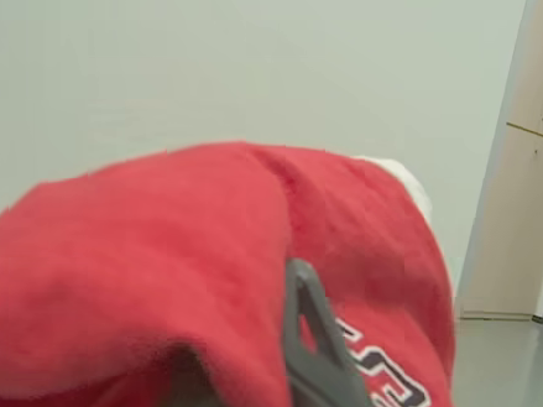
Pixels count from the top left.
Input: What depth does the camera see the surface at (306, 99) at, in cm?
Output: It's roughly 82.9 cm from the lens.
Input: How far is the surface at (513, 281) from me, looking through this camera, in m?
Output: 3.602 m from the camera.
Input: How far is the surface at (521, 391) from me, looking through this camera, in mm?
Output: The depth is 2422 mm.
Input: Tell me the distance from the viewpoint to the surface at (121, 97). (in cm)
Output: About 68.6 cm.
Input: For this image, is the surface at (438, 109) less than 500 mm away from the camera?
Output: no
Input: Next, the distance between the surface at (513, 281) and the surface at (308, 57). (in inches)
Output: My estimate is 124.7 in.
